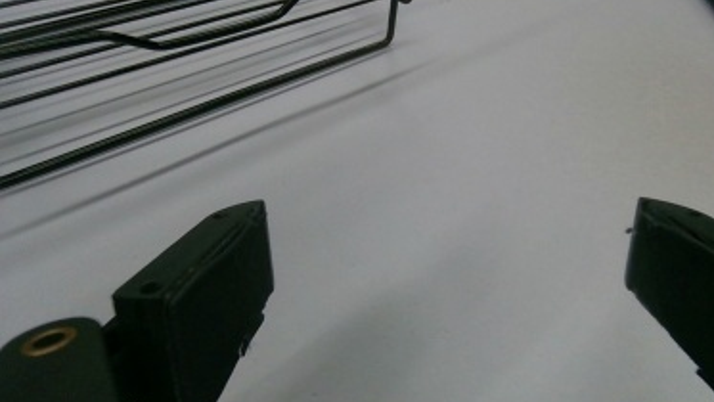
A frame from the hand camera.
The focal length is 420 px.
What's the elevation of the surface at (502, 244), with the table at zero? 0 millimeters
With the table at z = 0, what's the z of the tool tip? 47 millimeters
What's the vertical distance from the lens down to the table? 137 millimeters
